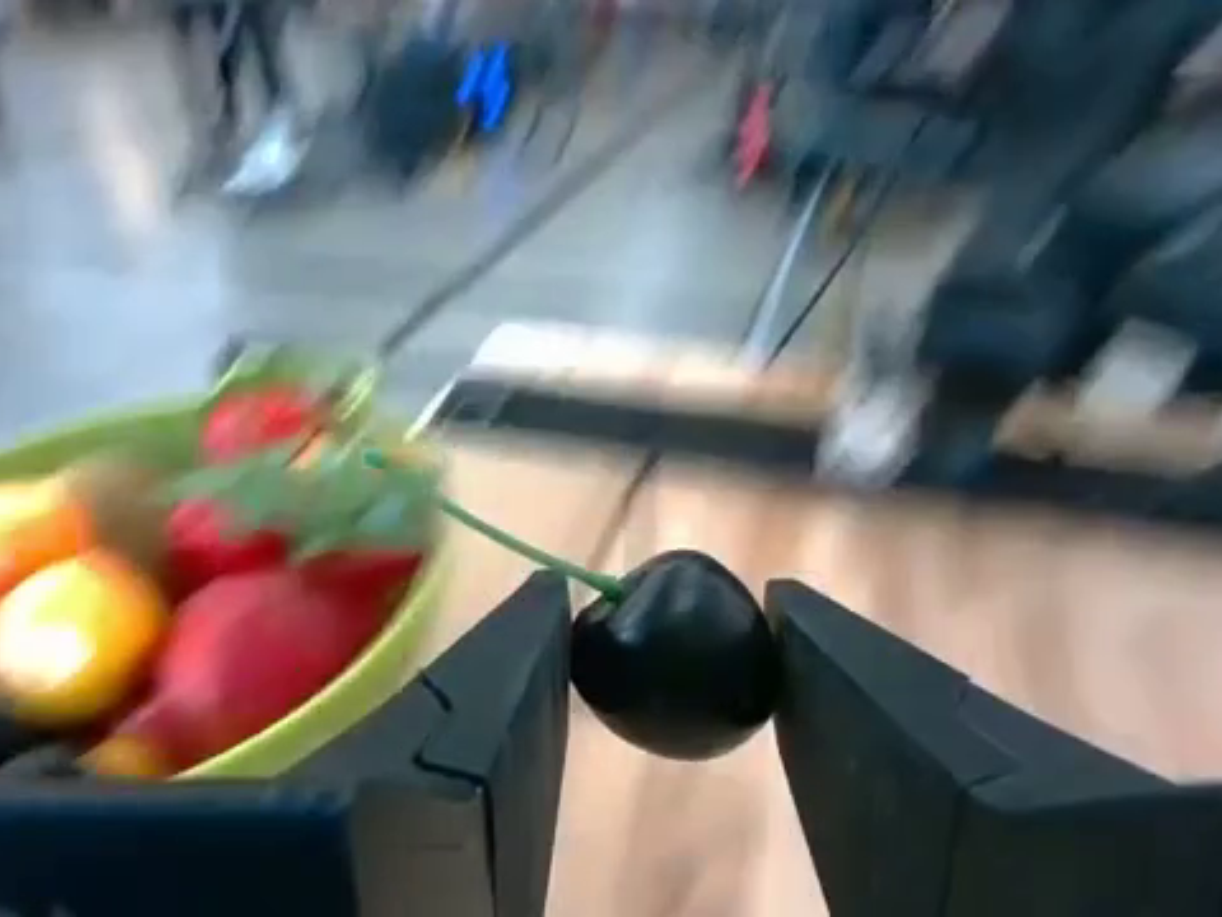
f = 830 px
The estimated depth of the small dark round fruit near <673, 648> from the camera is 96 millimetres.
